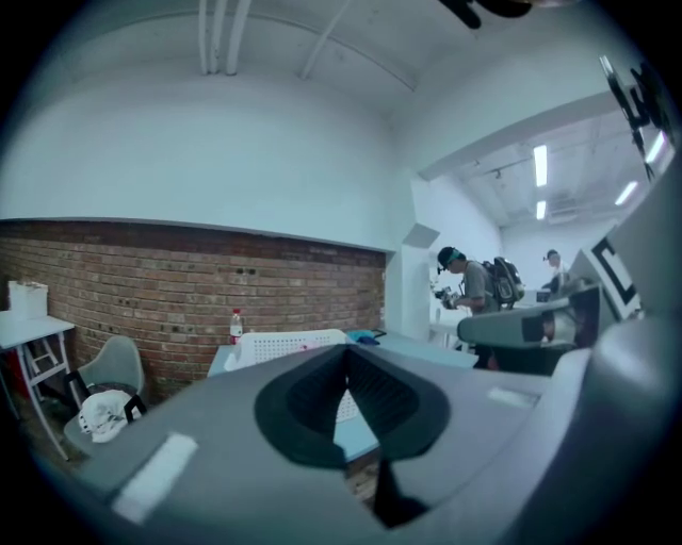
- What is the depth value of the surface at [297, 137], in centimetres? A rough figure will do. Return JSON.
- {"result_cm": 96}
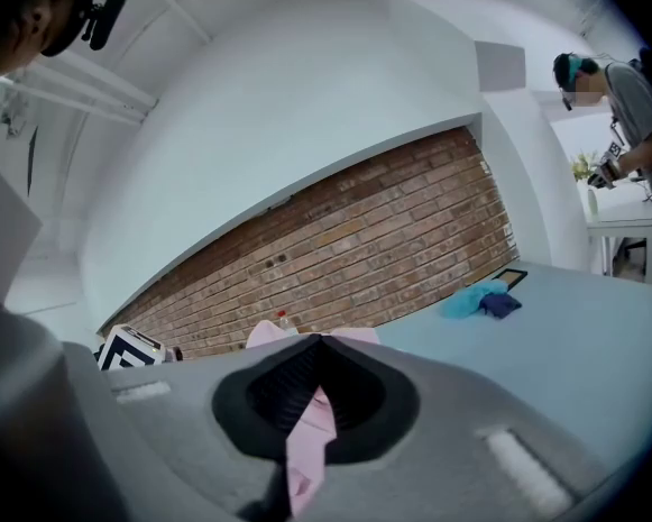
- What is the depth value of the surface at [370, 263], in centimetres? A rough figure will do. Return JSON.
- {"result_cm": 69}
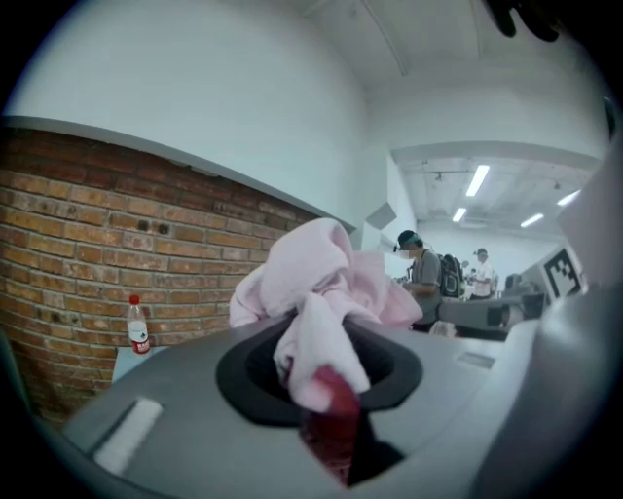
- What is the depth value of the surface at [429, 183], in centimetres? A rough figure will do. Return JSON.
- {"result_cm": 268}
